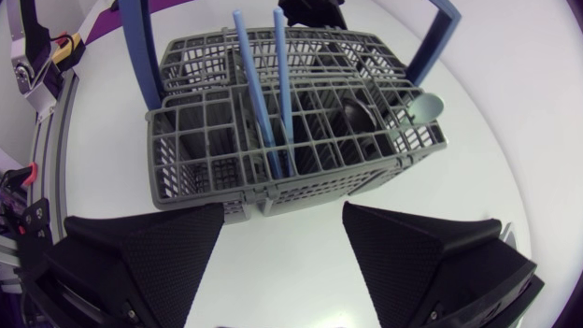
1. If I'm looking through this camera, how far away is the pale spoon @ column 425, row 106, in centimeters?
15.4 cm
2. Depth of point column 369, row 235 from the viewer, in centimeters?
8.0 cm
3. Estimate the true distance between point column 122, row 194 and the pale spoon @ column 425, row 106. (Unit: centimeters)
33.3 cm
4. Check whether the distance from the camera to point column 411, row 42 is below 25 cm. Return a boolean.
false
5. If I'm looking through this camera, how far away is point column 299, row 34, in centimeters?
17.2 cm
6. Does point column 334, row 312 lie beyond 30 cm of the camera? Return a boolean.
false
